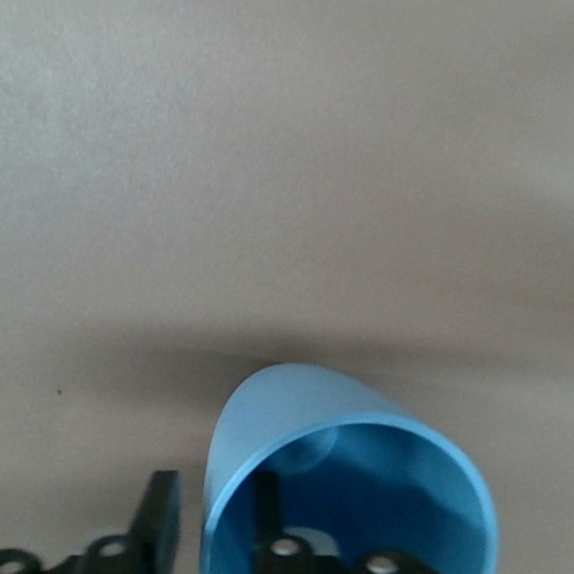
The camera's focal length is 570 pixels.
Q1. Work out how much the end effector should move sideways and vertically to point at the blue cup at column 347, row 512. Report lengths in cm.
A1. right 4.6 and down 2.0

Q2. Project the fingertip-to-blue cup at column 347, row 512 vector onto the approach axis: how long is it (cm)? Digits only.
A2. 3.7

